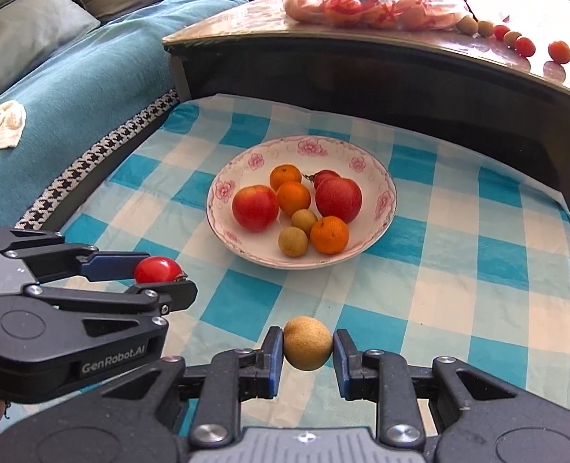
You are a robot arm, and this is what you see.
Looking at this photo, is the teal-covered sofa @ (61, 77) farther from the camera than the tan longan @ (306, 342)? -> Yes
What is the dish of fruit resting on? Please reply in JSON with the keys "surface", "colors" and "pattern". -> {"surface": "cloth", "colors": ["blue", "white"], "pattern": "checked"}
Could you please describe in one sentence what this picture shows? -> A black robotic gripper holds a small tan round fruit over a blue and white checked cloth, near a flowered dish of assorted fruit, while another black mechanical part with a red round item by it is at the left.
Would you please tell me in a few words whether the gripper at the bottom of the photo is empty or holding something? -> Holding something
